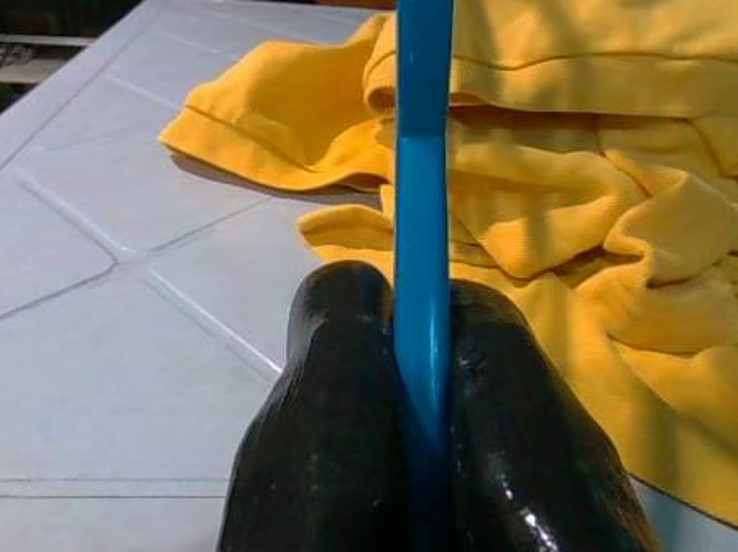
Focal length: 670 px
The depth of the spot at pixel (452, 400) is seven centimetres.
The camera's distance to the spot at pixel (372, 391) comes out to seven centimetres.
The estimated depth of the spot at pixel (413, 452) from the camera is seven centimetres.
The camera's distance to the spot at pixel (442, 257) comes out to eight centimetres.
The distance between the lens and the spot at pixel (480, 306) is eight centimetres.
